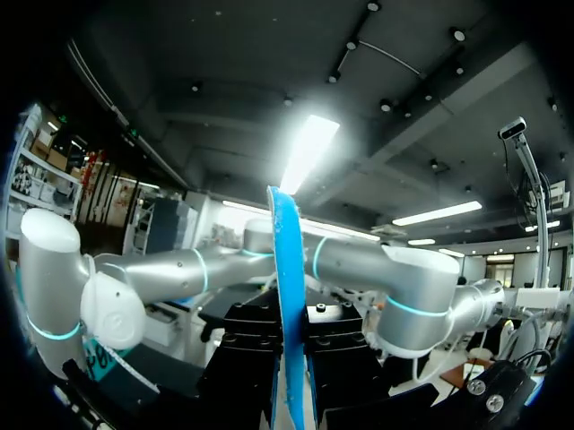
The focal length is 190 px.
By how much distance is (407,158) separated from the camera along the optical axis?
257.2 centimetres

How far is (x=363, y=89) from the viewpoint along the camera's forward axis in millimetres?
1654

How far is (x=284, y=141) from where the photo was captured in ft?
9.371

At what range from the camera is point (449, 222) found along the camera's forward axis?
3634 mm

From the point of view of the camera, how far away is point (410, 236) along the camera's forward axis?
4709mm

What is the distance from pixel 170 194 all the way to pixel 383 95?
487.7 centimetres

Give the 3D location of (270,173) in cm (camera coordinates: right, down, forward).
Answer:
(-45.6, -98.3, 391.6)

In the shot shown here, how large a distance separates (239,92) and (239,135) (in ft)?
2.980

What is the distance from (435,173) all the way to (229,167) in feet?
14.152

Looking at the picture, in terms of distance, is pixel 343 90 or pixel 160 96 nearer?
pixel 343 90

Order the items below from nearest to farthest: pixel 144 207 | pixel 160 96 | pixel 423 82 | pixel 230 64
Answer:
pixel 423 82, pixel 230 64, pixel 160 96, pixel 144 207

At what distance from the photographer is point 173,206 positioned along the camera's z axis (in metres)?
1.640

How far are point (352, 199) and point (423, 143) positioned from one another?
2.192 m

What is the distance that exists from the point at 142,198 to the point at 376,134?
486.3 centimetres

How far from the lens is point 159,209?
1618mm

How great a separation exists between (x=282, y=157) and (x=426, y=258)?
3266mm

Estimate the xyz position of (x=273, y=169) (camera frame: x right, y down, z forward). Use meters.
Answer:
(-0.383, -1.016, 3.746)

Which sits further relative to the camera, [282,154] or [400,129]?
[282,154]

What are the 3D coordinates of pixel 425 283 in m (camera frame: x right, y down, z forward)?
(0.202, 0.096, 0.223)

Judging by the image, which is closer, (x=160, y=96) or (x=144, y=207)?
(x=160, y=96)

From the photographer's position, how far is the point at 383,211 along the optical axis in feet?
14.251

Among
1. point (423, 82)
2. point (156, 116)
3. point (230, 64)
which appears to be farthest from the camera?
point (156, 116)

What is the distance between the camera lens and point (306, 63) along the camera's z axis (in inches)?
60.20
